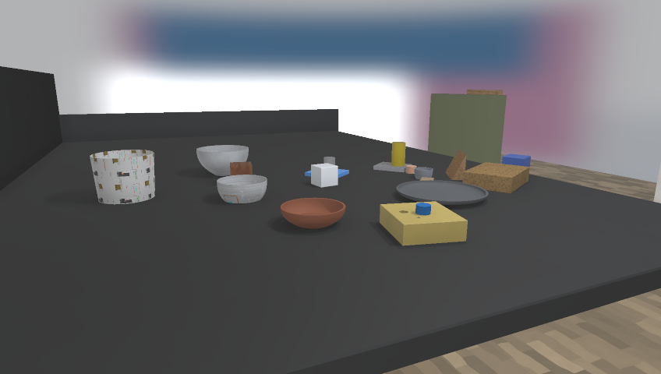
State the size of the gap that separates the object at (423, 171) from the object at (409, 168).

1.3 inches

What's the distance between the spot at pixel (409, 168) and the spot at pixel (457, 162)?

4.6 inches

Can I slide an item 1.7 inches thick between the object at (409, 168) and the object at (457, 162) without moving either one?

yes

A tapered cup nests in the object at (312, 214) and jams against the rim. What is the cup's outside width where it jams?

3.8 inches

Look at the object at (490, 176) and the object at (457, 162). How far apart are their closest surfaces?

0.8 inches

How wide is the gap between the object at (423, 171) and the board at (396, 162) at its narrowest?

2.2 inches

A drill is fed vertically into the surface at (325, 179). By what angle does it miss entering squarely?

90 degrees

